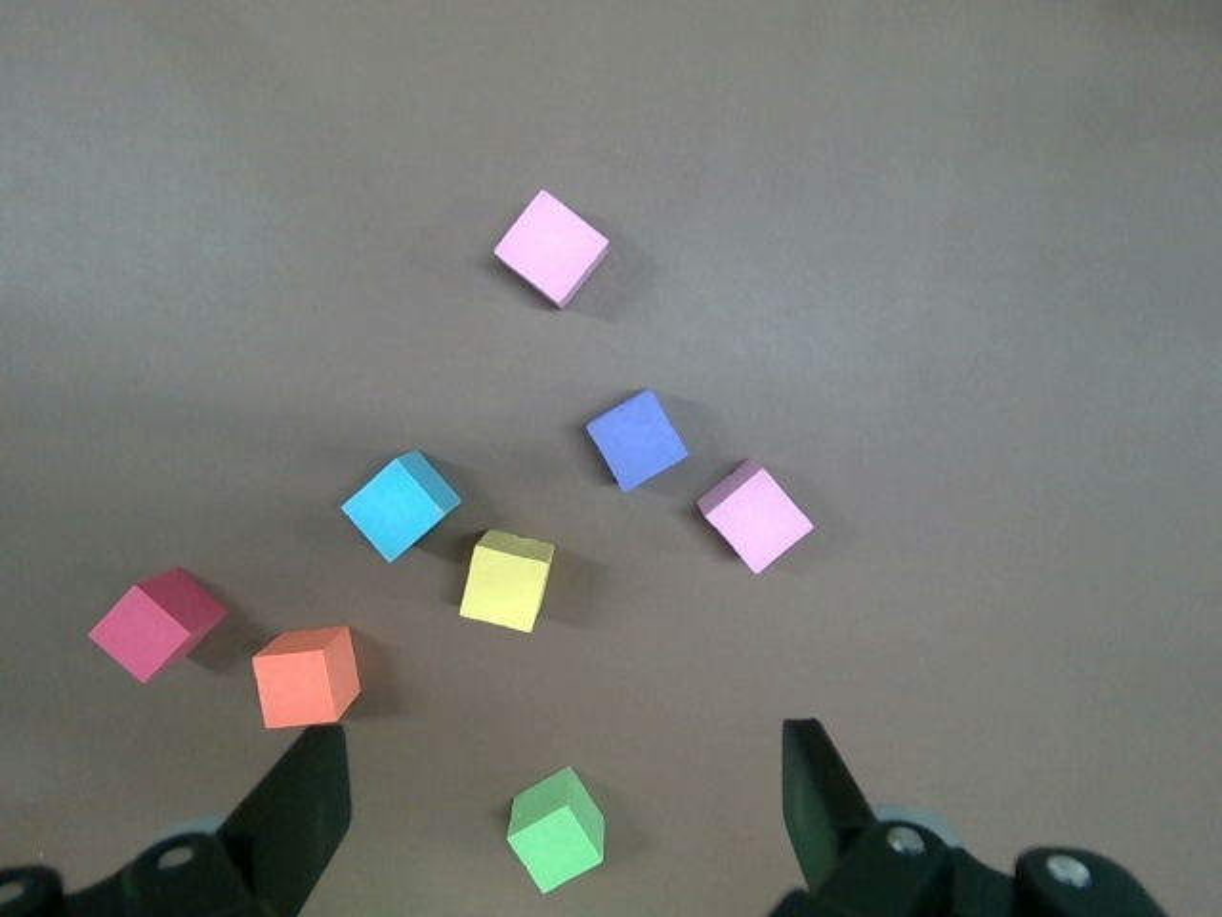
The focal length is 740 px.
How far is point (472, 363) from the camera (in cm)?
62.0
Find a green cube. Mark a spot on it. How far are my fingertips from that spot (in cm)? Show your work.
Where the fingertips would meet: at (566, 730), depth ≈ 16.4 cm
Green cube: at (556, 830), depth ≈ 61.3 cm
Forward = object depth - fingertip depth = 61.3 - 16.4 = 44.9 cm
Right of the fingertips ≈ -3.8 cm
Down from the fingertips ≈ 24.7 cm
Total distance = sqrt(forward^2 + right^2 + down^2) = sqrt(44.9^2 + (-3.8)^2 + 24.7^2) = 51.4 cm
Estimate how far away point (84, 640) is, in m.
0.654
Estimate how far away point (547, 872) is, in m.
0.617
